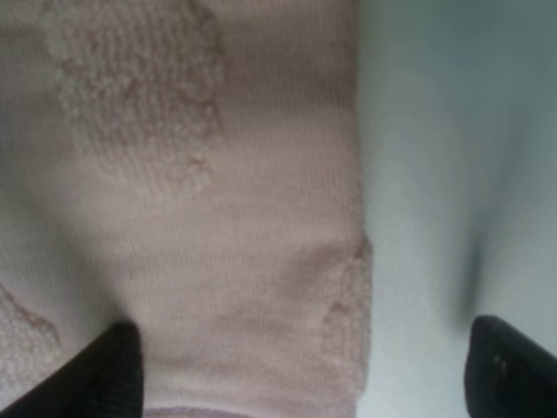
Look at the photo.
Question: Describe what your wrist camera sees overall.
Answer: A pinkish-beige cloth with raised, fluffy terry patches fills the left and middle of the view. To its right is a plain, pale grey-green surface with a blurry dark streak on it. Two dark gripper fingertips show at the bottom, one towards the left and one at the right.

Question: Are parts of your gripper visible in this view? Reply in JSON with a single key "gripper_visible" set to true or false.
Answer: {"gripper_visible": true}

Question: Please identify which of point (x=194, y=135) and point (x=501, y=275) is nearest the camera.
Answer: point (x=194, y=135)

